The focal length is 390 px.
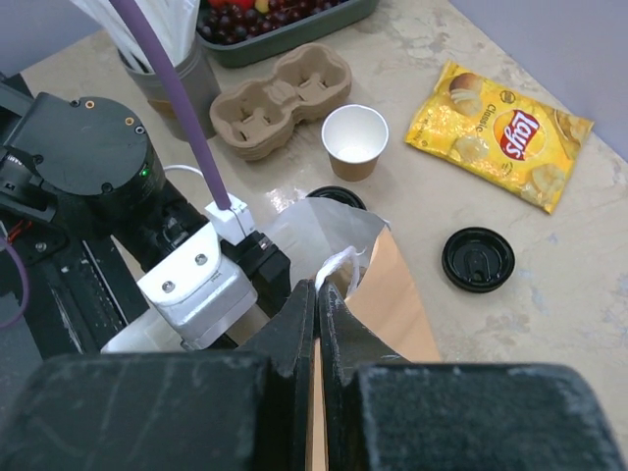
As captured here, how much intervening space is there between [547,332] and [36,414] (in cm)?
58.6

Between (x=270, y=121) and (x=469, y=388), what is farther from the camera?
(x=270, y=121)

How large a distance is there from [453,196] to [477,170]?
0.166 feet

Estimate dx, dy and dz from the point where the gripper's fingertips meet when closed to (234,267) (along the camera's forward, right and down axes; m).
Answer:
(0.039, -0.041, -0.005)

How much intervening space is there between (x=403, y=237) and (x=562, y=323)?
23.9 cm

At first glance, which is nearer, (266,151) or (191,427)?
(191,427)

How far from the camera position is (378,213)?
57.0cm

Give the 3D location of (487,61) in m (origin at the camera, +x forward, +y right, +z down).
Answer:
(0.644, 0.279, -0.304)

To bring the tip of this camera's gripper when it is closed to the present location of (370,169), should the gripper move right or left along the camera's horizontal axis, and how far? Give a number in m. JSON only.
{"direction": "right", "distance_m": 0.070}

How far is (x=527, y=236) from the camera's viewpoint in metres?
0.549

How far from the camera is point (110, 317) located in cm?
53.5

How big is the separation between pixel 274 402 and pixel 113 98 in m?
0.750

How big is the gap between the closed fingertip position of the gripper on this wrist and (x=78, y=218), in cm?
16.0

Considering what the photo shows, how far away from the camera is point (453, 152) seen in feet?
1.880

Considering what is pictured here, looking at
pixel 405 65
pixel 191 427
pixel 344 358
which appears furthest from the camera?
pixel 405 65

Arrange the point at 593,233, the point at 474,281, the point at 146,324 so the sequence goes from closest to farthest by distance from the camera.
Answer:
the point at 146,324, the point at 474,281, the point at 593,233

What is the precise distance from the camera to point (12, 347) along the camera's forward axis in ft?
1.719

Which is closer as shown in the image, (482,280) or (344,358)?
(344,358)

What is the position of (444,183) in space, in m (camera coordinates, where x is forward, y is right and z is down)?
(0.579, 0.185, -0.088)

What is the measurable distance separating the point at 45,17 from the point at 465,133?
0.731 m

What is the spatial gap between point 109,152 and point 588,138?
66.5 centimetres

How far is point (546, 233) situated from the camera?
0.550 m

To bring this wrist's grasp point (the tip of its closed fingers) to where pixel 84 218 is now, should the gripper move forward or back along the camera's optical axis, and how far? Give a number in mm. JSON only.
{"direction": "forward", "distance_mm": 72}

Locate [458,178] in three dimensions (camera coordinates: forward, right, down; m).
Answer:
(0.581, 0.207, -0.096)

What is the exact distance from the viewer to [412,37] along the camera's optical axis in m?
0.666

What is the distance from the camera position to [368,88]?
2.089ft

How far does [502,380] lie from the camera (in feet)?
0.107
